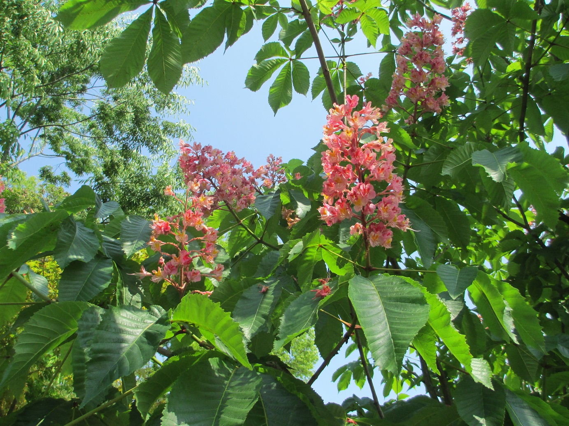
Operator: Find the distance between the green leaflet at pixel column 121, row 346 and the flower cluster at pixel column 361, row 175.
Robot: Approximately 31.8cm.
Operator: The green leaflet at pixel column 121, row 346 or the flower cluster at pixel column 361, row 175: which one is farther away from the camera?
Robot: The flower cluster.
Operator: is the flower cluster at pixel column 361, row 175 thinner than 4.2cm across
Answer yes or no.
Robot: No.
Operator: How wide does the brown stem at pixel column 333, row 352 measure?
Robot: Approximately 0.8cm.
